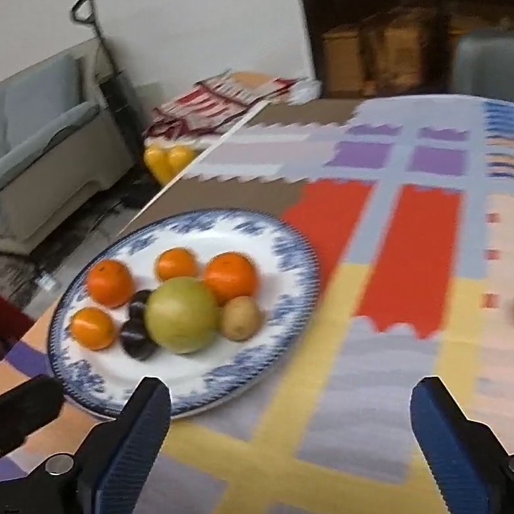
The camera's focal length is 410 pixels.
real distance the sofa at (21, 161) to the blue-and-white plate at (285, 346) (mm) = 1704
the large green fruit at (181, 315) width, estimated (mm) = 49
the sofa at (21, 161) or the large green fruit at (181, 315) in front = large green fruit
